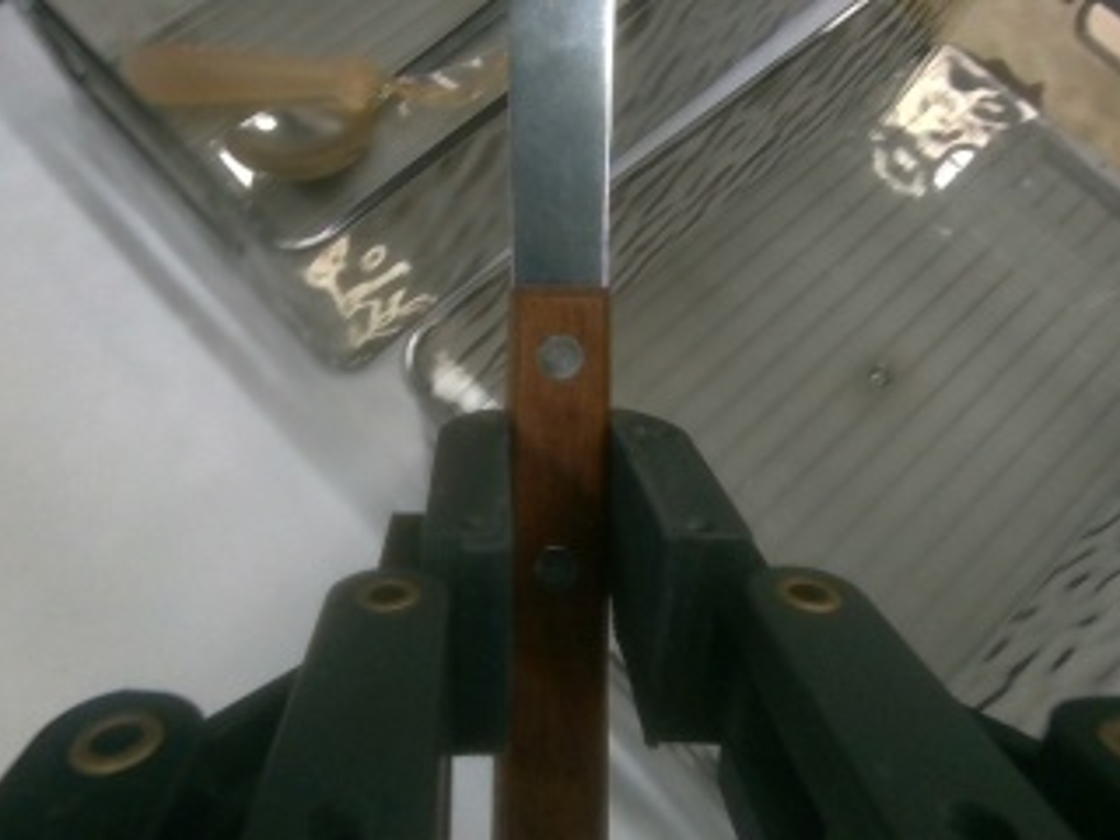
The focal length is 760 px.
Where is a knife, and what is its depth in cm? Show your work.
Pixel: (558, 474)
Edge pixels: (509, 419), (607, 420)
Span in the image = sqrt((607 - 509)**2 + (420 - 419)**2) = 98 px
Physical span ~ 1.1 cm
Distance from the camera = focal length * physical span / span in the image = 760 * 1.1 / 98 = 8.5 cm
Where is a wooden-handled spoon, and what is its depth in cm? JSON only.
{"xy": [274, 106], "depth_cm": 25.2}
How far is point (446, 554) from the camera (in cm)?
6.9
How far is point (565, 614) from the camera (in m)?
0.086
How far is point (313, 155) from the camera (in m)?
0.242
